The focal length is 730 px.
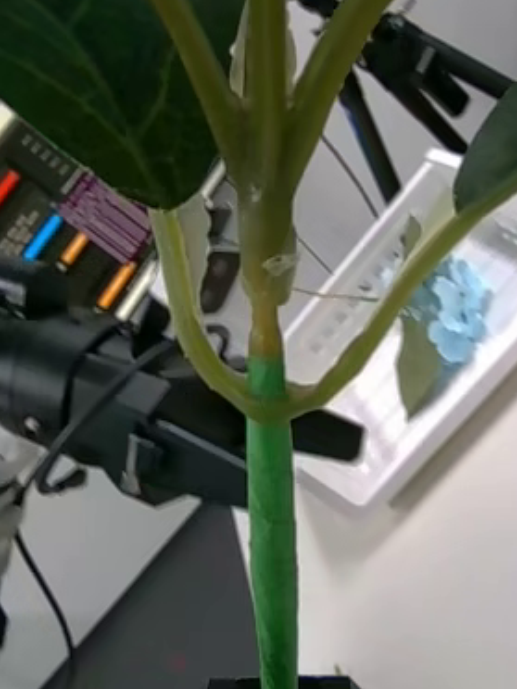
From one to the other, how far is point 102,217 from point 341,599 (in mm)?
1558

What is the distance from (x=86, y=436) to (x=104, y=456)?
1.4 cm

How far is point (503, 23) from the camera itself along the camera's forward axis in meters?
2.434

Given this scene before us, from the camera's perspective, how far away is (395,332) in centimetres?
93.0

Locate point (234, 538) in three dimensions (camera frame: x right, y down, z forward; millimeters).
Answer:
(-83, 670, 2527)

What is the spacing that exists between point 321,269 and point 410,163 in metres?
0.469

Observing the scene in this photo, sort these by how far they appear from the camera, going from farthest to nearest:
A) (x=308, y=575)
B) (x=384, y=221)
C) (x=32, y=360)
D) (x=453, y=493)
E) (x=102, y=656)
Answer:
(x=102, y=656)
(x=384, y=221)
(x=308, y=575)
(x=453, y=493)
(x=32, y=360)

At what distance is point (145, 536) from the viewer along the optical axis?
2908mm

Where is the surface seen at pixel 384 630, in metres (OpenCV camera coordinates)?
(0.116, 0.264, 0.670)

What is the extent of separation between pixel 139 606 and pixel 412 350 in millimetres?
2315

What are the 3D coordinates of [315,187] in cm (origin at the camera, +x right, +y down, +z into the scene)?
(19.2, -52.1, 242.0)

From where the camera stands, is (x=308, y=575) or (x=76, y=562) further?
(x=76, y=562)

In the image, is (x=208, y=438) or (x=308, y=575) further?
(x=308, y=575)

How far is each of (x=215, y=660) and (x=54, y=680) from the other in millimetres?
1222

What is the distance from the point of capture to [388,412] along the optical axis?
843 millimetres

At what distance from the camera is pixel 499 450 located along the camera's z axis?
0.680m

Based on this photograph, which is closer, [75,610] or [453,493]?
[453,493]

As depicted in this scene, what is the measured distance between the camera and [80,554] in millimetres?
2878

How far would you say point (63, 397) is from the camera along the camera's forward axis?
1.271 ft

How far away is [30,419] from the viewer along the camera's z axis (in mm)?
408

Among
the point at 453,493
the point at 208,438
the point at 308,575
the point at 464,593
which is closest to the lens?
the point at 208,438

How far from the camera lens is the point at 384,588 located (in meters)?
0.701

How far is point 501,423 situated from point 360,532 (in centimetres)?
19.3
